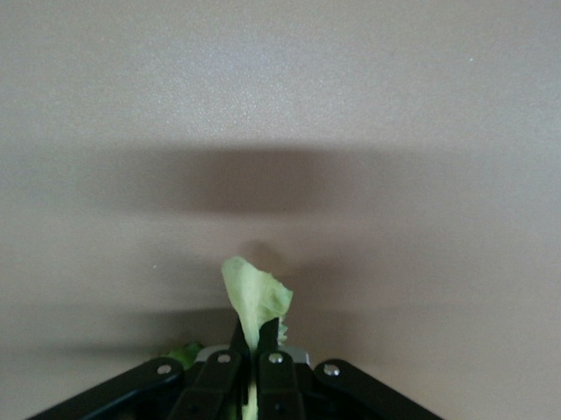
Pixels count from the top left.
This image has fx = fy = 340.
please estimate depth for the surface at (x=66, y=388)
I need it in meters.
Depth: 0.165 m.
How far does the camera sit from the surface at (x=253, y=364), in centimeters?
The surface at (x=253, y=364) sits about 12.9 cm away.
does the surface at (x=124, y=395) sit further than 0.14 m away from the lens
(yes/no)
No.
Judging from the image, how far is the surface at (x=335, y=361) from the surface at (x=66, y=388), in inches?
They're about 5.5 in apart.
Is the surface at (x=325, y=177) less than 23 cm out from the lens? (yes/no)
Yes.
